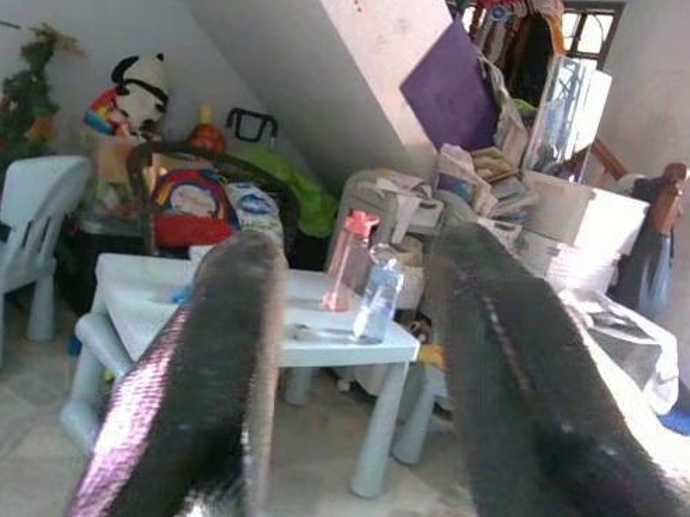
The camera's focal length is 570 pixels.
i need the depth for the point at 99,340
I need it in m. 1.25 meters
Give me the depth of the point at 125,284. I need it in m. 1.24 meters
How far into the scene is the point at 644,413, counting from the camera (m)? 0.07 meters
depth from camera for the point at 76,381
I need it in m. 1.38 meters
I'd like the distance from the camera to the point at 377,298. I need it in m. 1.32 meters
